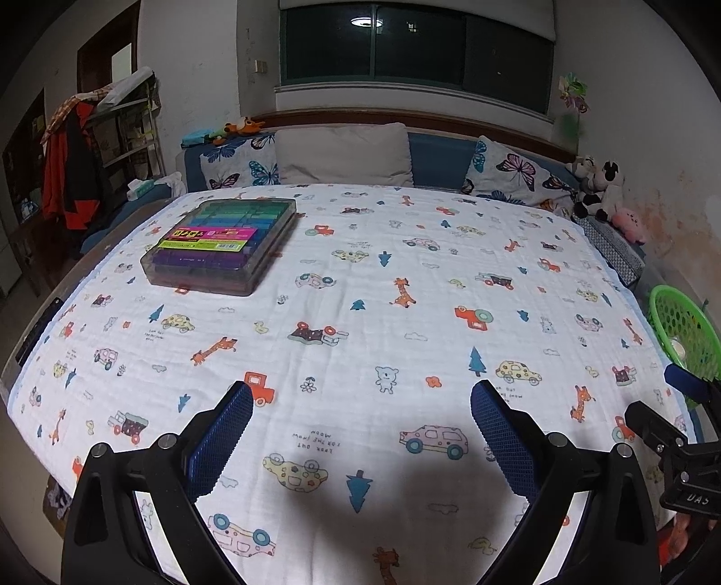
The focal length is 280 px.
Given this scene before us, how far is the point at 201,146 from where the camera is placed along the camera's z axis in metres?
1.14

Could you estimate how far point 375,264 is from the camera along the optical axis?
1.173ft

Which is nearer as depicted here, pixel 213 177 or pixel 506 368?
pixel 506 368

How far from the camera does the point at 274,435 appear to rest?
7.49 inches

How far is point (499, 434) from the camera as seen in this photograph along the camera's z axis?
0.270 ft

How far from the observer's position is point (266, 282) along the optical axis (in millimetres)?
332

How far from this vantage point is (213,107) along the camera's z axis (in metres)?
1.10

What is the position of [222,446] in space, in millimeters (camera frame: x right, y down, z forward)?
(-47, 48, 79)

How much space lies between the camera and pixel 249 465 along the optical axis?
17.0cm

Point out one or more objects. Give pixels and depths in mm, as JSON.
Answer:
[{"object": "bed", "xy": [361, 314], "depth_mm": 291}]

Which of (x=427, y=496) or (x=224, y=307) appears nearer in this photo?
(x=427, y=496)

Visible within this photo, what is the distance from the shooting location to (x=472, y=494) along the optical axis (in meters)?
0.15

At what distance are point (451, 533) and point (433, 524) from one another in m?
0.02

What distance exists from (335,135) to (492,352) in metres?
1.11

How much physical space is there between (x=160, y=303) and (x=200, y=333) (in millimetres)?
100

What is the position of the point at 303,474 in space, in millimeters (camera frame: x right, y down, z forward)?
(-40, 120, 170)

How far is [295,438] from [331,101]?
2.04m

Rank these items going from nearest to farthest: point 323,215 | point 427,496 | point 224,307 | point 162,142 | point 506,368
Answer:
point 427,496 < point 506,368 < point 224,307 < point 323,215 < point 162,142
